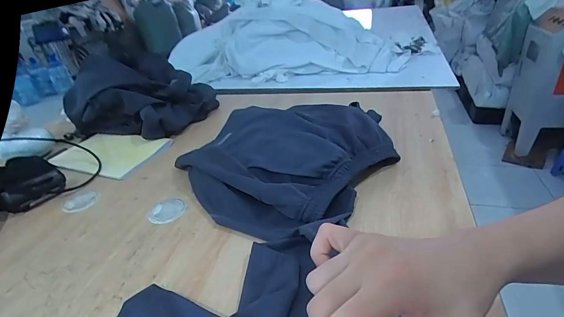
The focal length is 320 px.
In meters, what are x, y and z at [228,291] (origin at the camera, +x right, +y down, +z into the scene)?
(-0.069, 0.170, 0.412)

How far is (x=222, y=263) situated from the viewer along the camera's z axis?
1.512 feet

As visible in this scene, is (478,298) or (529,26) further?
(529,26)

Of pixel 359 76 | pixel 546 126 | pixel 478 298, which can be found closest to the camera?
pixel 478 298

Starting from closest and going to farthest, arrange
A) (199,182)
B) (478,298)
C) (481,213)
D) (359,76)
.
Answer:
(478,298), (199,182), (359,76), (481,213)

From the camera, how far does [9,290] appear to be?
456 millimetres

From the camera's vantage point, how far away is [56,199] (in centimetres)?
63.8

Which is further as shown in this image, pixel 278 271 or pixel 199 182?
pixel 199 182

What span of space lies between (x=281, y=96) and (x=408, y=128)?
44.1 centimetres

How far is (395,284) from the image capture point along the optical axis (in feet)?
0.565

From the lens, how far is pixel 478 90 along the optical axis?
7.364ft

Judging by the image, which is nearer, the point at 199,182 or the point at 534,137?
the point at 199,182

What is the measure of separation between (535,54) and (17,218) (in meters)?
2.288

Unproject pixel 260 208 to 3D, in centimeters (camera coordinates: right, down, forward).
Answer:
(-3.4, 8.0, 51.5)

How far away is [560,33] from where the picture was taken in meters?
1.637

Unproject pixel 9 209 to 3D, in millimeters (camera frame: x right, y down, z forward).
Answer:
(-513, 96, 607)

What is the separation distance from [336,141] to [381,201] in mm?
135

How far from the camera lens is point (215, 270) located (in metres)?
0.452

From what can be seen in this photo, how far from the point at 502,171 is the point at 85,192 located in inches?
79.78

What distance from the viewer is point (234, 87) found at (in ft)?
3.818

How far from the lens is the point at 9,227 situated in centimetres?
58.2

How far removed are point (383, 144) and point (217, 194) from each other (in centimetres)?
31.9

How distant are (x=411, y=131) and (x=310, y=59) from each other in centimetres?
59.2
